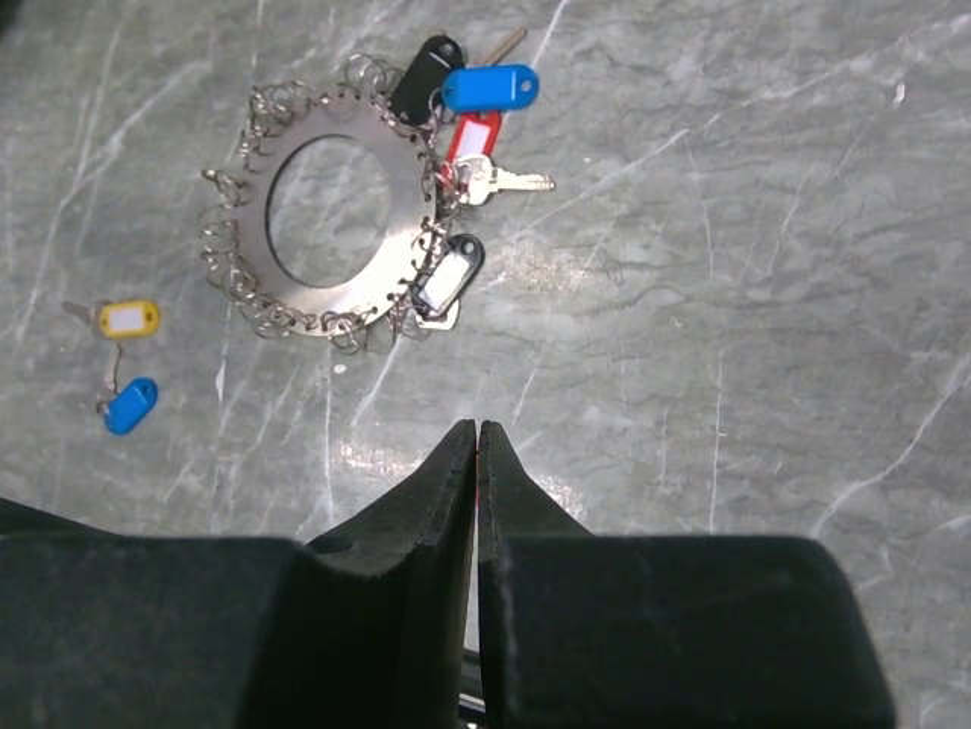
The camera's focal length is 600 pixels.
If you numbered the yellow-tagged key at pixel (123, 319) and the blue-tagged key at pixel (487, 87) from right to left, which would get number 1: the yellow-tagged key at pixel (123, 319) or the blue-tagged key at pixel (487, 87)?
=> The blue-tagged key
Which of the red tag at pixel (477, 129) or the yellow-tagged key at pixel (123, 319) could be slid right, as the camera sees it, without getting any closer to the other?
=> The red tag
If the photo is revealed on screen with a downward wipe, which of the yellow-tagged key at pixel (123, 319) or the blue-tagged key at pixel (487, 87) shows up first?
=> The blue-tagged key
